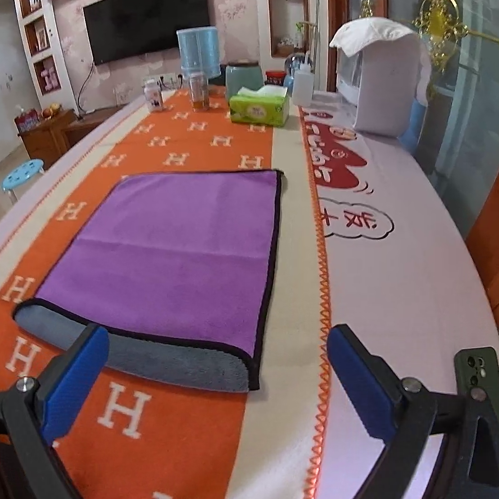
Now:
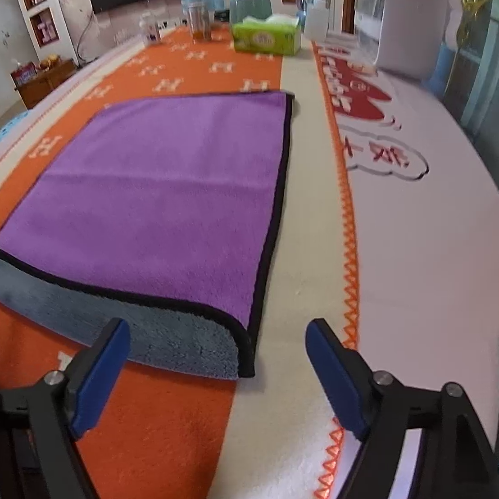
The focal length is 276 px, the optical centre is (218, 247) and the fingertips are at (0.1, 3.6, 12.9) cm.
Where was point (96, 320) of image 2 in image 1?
[144, 357]
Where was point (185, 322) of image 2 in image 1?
[211, 355]
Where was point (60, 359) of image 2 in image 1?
[111, 387]
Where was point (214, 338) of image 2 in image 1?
[231, 364]
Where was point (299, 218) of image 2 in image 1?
[287, 279]
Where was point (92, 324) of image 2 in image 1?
[142, 360]
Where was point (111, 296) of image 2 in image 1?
[153, 339]
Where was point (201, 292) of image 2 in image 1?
[220, 336]
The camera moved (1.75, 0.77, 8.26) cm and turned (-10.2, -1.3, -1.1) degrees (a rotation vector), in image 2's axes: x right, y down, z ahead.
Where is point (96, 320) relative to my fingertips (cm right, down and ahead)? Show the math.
In image 1: (144, 357)
Lens distortion: large, but it has little effect on this depth
With the camera's turn undone = (144, 357) rotated by (10.2, 1.3, 1.1) degrees = (153, 302)
Shift in x = 153 - 96 = 57 px
Pixels from centre = 153 - 218 = -65 px
Depth = (focal length · move right - pixels from centre · move ahead) / shift = (276 · 1.75 - (-65) · 8.26) / 57 = (483 - (-536.9)) / 57 = 1019.9 / 57 = 17.9 cm
Right of the camera ≈ -8.7 cm
Down from the camera ≈ 5.2 cm
Offset = (right, down, depth) - fingertips = (-8.7, 5.2, 17.9) - (0.1, 3.6, 12.9) = (-8.8, 1.6, 5.0) cm
Between the fingers? no
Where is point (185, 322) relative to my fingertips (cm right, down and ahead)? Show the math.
In image 1: (211, 355)
Lens distortion: small
With the camera's turn undone = (211, 355) rotated by (10.2, 1.3, 1.1) degrees = (216, 301)
Shift in x = 216 - 185 = 31 px
Pixels from centre = 216 - 218 = -2 px
Depth = (focal length · move right - pixels from centre · move ahead) / shift = (276 · 1.75 - (-2) · 8.26) / 31 = (483 - (-16.52)) / 31 = 499.52 / 31 = 16.1 cm
Right of the camera = (x - centre x) · depth / focal length = (185 - 218) · 16.1 / 276 = -1.9 cm
Down from the camera = (y - centre y) · depth / focal length = (322 - 247) · 16.1 / 276 = 4.4 cm
Offset = (right, down, depth) - fingertips = (-1.9, 4.4, 16.1) - (0.1, 3.6, 12.9) = (-2.0, 0.8, 3.2) cm
Between the fingers? no
